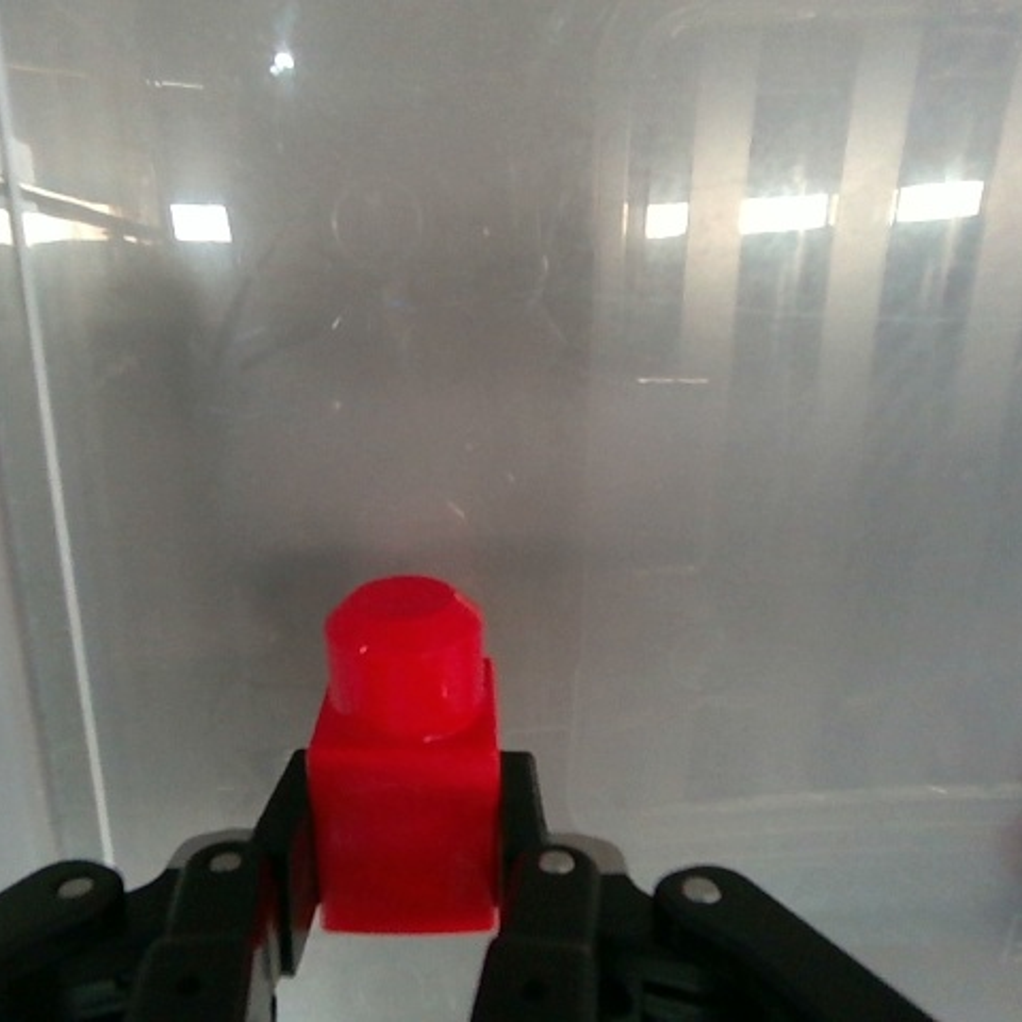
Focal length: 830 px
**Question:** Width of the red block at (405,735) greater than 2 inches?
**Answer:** No.

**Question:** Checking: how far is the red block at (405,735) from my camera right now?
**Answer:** 135 millimeters.

